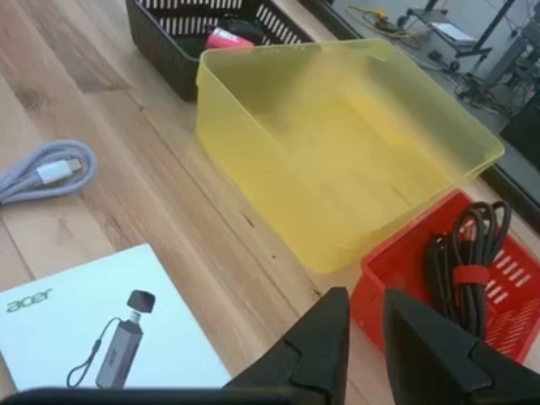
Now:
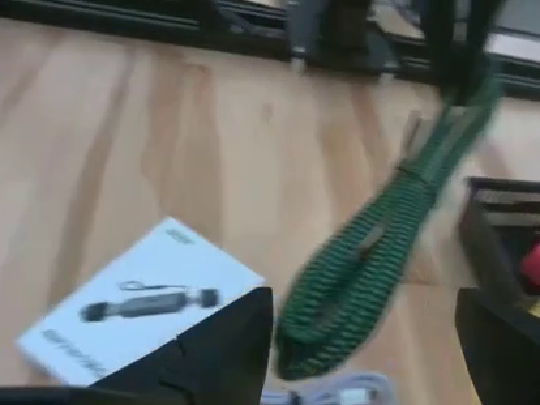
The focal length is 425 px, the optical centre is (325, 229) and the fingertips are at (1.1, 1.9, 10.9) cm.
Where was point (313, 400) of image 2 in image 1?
[9, 184]
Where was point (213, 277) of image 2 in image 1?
out of view
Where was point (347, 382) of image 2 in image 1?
[40, 157]
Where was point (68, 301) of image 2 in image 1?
out of view
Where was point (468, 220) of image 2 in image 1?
[136, 26]
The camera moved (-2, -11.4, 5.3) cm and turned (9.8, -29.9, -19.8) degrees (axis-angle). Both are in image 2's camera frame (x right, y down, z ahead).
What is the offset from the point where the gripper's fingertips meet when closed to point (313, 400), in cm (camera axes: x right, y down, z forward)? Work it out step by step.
Match in image 1: (9, 184)
Lens distortion: small
Without the rotation = (9, 184) rotated by (-9.8, 29.9, 19.8) degrees = (289, 209)
Shift in y = 209 - 400 = -191 px
Pixels from centre = 209 - 229 = -20 px
Depth = (focal length · move down - pixels from centre · move ahead) / shift = (425 · (-11.4) - (-20) · 5.3) / (-191) = (-4845 - (-106)) / (-191) = -4739 / (-191) = 24.8 cm
Right of the camera = (x - centre x) · depth / focal length = (313 - 325) · 24.8 / 425 = -0.7 cm
Down from the camera = (y - centre y) · depth / focal length = (400 - 229) · 24.8 / 425 = 10.0 cm
From the fingertips = (right, down, depth) - fingertips = (-0.7, 10.0, 24.8) - (1.1, 1.9, 10.9) = (-1.8, 8.1, 13.9) cm
Between the fingers? no
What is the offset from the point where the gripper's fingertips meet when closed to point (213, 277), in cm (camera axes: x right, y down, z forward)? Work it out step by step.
Match in image 1: out of view, so can't triangulate
Estimated depth ≈ 27.3 cm
Right of the camera = (x - centre x) · depth / focal length = (213 - 325) · 27.3 / 425 = -7.2 cm
Down from the camera = (y - centre y) · depth / focal length = (277 - 229) · 27.3 / 425 = 3.1 cm
From the fingertips = (right, down, depth) - fingertips = (-7.2, 3.1, 27.3) - (1.1, 1.9, 10.9) = (-8.3, 1.2, 16.4) cm
Between the fingers? no
